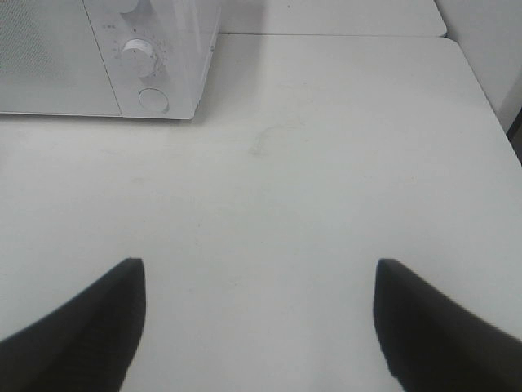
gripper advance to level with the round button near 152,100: 412 millimeters.
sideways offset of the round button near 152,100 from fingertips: 126 millimeters to the left.
